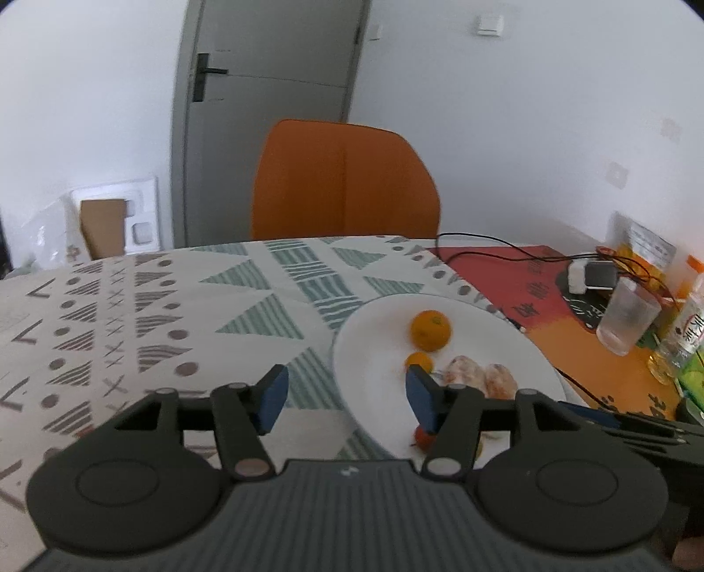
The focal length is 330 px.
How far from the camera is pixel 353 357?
0.807ft

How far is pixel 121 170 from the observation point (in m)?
1.15

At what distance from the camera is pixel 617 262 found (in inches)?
19.45

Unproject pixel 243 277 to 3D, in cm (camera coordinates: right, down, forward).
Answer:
(-11.8, -1.9, 35.4)

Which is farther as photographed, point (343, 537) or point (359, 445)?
point (359, 445)

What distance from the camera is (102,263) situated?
1.069ft

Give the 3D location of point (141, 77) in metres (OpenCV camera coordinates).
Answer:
(-0.891, -0.933, 0.960)

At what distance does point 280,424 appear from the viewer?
0.699 ft

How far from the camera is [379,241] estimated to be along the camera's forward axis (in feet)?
1.65

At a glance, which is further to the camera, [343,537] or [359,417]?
[359,417]

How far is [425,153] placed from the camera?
3.681ft

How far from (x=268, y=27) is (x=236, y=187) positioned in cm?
81.1

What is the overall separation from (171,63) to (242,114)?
43.7 centimetres

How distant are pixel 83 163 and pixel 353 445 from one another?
1605 millimetres

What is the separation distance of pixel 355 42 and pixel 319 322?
163.6cm

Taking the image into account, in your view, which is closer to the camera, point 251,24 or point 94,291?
point 94,291

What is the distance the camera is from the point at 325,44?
1.25 m

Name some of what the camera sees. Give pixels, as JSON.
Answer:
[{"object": "small red fruit", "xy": [423, 437]}]
